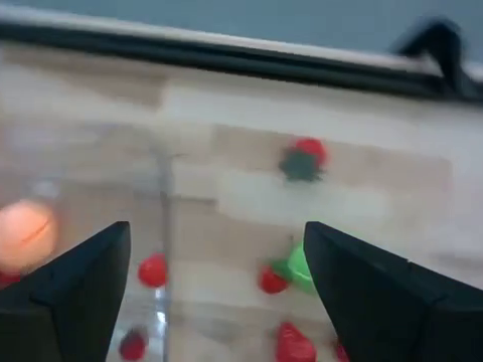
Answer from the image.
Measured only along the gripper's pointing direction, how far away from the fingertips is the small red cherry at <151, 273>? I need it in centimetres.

For the fingertips to be even with the small red cherry at <151, 273>, the arm must advance 13.2 centimetres.

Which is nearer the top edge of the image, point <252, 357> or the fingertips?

The fingertips are closer to the top edge than point <252, 357>.

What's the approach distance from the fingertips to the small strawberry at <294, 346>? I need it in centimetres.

The along-axis distance from the fingertips to the small strawberry at <294, 346> works out to 9.9 centimetres.

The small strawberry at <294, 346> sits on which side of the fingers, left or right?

The small strawberry at <294, 346> lies to the gripper's right.

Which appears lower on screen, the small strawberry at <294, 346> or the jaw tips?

In the image, the small strawberry at <294, 346> appears lower than the jaw tips.

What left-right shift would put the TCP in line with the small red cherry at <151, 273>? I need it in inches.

To line the gripper up with the small red cherry at <151, 273>, it needs to move 1.9 inches to the left.

